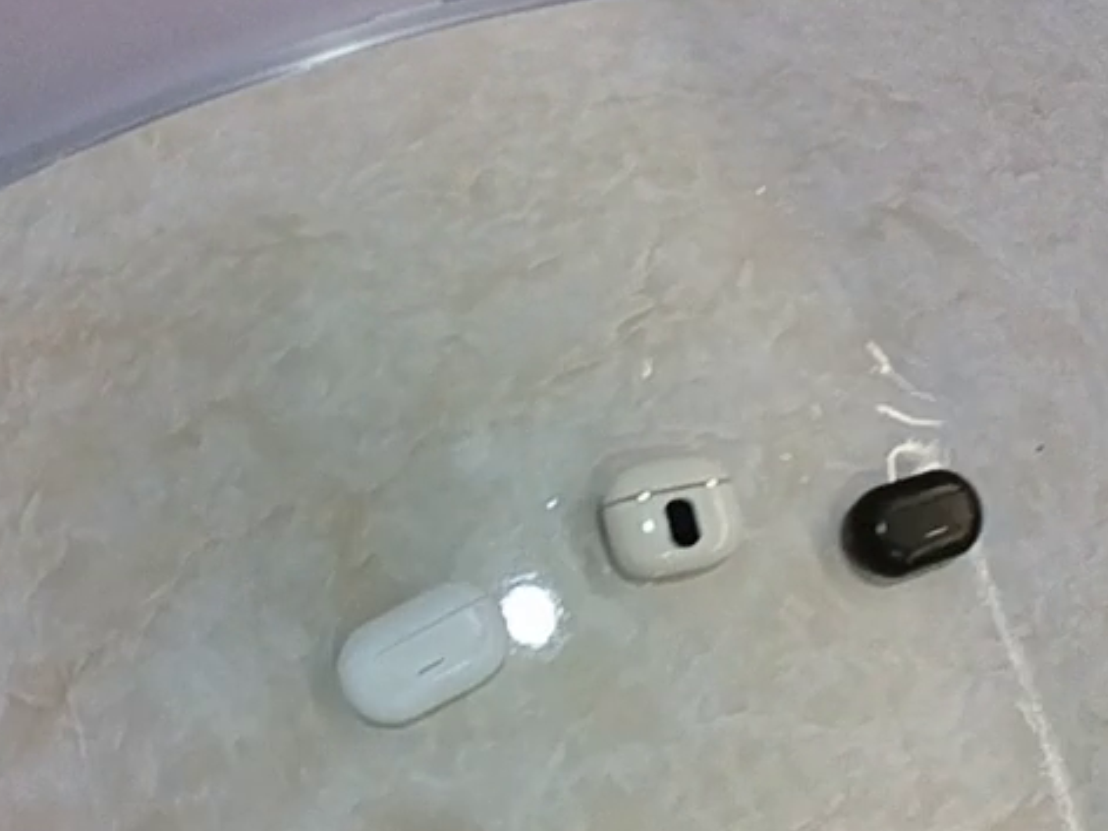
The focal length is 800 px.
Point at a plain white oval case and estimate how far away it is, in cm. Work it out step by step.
Pixel: (426, 656)
Edges: (344, 694), (502, 615)
Size in pixels = √((502 - 344)² + (694 - 615)²) = 177 px
Real size ≈ 6.5 cm
Distance = focal length · real size / size in pixels = 800 · 6.5 / 177 = 29.4 cm
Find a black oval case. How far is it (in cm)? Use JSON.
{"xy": [911, 519], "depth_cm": 29.5}
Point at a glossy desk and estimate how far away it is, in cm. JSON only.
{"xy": [325, 367], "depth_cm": 34.2}
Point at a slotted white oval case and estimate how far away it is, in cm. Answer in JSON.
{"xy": [672, 519], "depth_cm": 29.6}
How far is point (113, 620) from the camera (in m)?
0.311
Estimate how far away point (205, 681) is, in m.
0.303
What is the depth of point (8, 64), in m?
0.345
